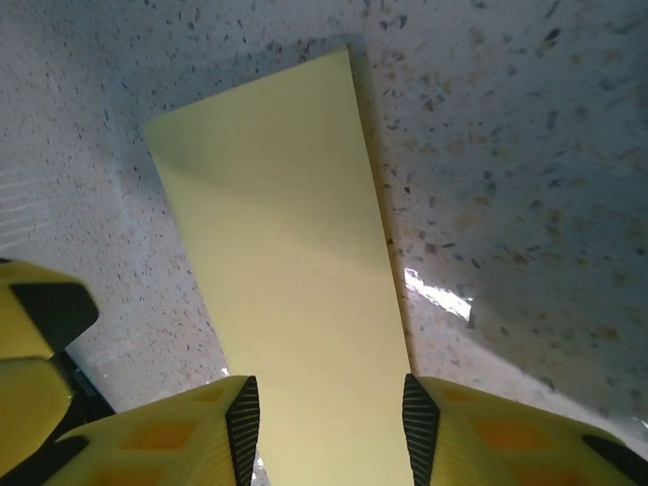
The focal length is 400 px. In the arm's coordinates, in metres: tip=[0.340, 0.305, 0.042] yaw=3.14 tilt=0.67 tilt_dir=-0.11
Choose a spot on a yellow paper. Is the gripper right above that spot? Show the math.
Yellow paper: at (261, 162)
Spot straight below the gripper: (398, 331)
Gap right in the image ≈ -0.052 m
Gap up in the image ≈ 0.044 m
Image right, in the arm's axes = (cos(yaw), sin(yaw)) = (cos(3.14), sin(3.14)) = (-1.000, 0.002)
Image up, in the arm's axes = (-sin(yaw), cos(yaw)) = (-0.002, -1.000)
Move = gap right × image right + gap up × image up = -0.052 × (-1.000, 0.002) + 0.044 × (-0.002, -1.000) = (0.052, -0.044) m
New position = tip + move = (0.340, 0.305) + (0.052, -0.044) = (0.392, 0.261) m
Distance to move = √(0.052² + (-0.044)²) = 0.068 m
Lined up (within 0.02 m)? 0.068 ≥ 0.02, so no
